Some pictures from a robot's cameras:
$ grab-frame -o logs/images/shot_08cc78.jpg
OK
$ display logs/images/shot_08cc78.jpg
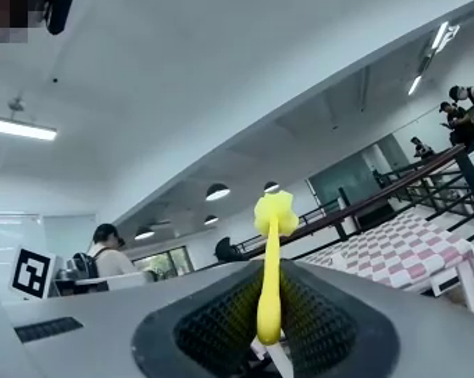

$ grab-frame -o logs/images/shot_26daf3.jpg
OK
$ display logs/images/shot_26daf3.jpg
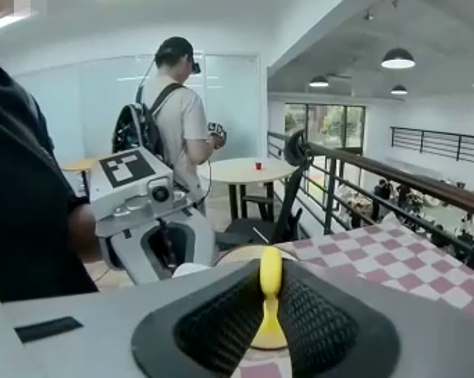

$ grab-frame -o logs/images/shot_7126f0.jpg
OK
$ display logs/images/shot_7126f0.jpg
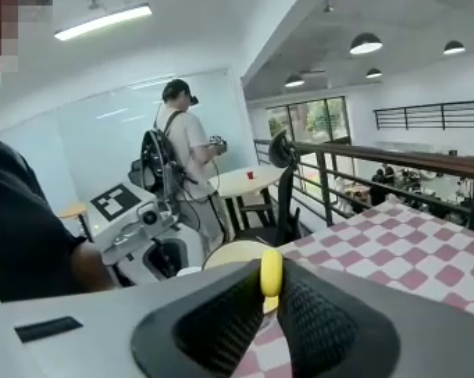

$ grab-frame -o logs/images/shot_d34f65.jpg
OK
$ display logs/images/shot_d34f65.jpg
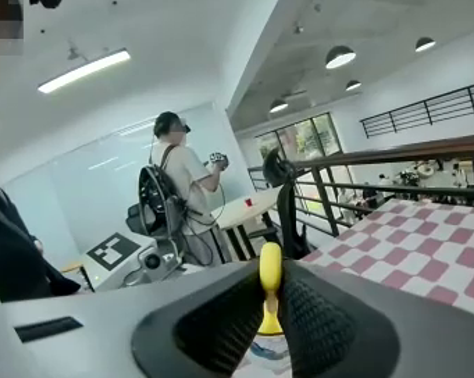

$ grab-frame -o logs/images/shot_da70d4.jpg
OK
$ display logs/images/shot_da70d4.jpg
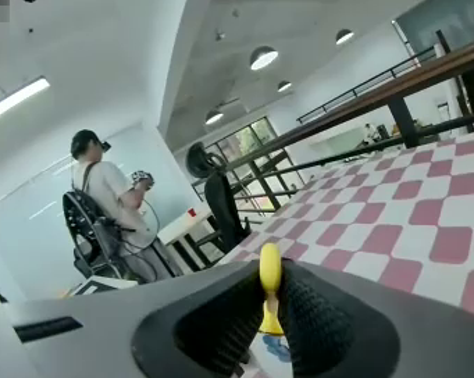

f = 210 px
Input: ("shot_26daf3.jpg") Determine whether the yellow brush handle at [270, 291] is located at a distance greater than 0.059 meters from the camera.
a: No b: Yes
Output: b
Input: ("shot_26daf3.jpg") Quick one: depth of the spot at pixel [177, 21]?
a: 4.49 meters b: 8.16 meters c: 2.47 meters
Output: c
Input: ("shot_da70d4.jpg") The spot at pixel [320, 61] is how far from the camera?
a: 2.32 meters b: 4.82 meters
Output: b
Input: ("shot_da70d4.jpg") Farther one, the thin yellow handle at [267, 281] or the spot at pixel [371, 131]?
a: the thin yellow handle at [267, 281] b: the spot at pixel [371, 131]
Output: b
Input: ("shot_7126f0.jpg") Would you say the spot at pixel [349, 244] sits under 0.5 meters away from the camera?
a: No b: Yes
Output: a
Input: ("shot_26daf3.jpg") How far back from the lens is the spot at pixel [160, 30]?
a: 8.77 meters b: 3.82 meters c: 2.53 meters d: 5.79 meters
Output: c
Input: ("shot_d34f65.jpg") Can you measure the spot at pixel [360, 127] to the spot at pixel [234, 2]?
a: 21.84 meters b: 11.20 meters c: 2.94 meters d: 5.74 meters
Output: d
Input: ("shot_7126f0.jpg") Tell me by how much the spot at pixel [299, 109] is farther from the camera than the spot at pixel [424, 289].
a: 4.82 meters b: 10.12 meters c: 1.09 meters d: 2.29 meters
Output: a
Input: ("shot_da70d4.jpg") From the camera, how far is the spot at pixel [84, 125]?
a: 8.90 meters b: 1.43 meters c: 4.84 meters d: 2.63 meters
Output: d
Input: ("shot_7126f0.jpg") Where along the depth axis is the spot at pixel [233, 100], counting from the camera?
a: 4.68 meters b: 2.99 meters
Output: b
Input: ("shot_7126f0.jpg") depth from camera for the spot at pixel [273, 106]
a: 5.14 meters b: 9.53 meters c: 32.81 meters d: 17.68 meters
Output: a
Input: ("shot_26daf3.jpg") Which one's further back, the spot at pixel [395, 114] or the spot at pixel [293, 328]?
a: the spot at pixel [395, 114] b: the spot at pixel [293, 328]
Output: a
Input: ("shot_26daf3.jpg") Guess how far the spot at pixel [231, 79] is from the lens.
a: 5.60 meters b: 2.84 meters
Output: b
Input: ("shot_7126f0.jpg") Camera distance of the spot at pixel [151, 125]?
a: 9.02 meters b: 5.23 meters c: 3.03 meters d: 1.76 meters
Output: c
